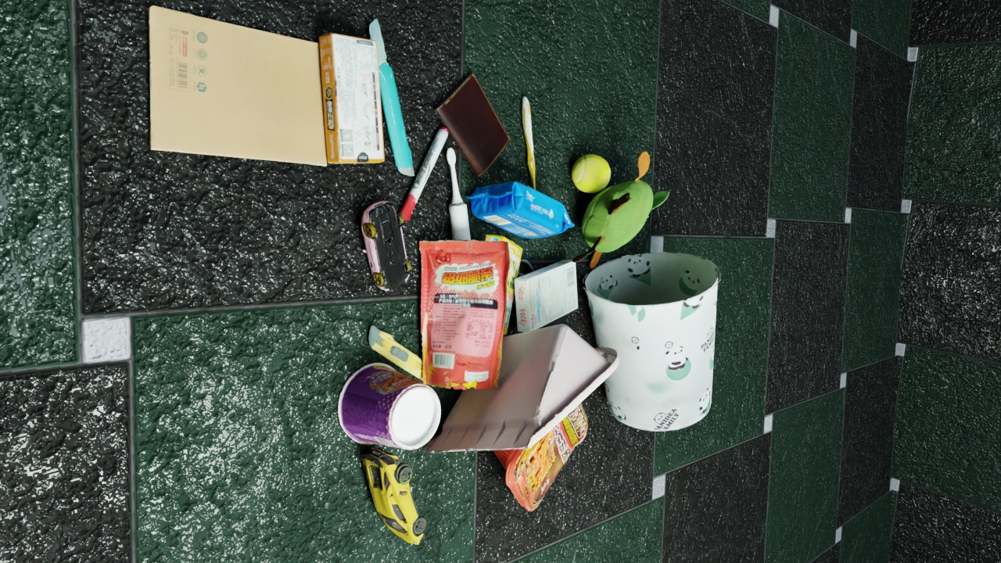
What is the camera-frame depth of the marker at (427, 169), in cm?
99.0
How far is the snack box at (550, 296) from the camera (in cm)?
115.1
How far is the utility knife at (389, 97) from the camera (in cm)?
94.4
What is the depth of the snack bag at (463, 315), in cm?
99.8
